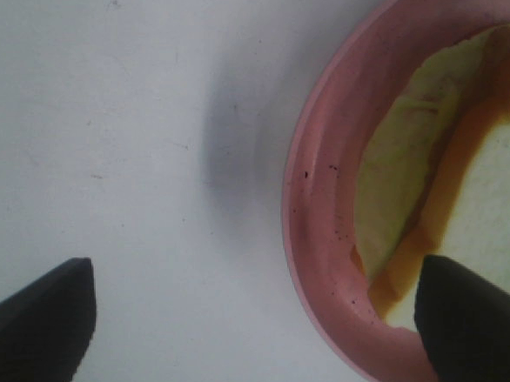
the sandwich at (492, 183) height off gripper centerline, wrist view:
Up: 0.4 inches.
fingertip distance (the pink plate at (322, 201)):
3.8 inches.
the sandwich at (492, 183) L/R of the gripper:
Right.
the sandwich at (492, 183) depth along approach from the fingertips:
2.0 inches.
